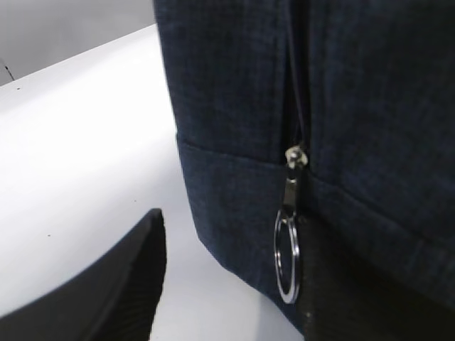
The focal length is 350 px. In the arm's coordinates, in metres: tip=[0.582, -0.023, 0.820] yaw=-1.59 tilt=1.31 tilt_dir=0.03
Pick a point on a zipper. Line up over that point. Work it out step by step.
Zipper: at (296, 154)
Spot straight below the gripper: (250, 333)
Error right in the picture ~ 0.026 m
Error up in the picture ~ 0.000 m
Picture right, in the arm's axes = (cos(yaw), sin(yaw)) = (cos(-1.59), sin(-1.59)) = (-0.019, -1.000)
Picture up, in the arm's axes = (-sin(yaw), cos(yaw)) = (1.000, -0.019)
Move = error right * picture right + error up * picture up = 0.026 * (-0.019, -1.000) + 0.000 * (1.000, -0.019) = (0.000, -0.026) m
Goal = tip + move = (0.582, -0.023) + (0.000, -0.026) = (0.582, -0.049) m
Distance to move = sqrt(0.000**2 + (-0.026)**2) = 0.026 m
Already lined up (within 0.02 m)? 0.026 >= 0.02, so no
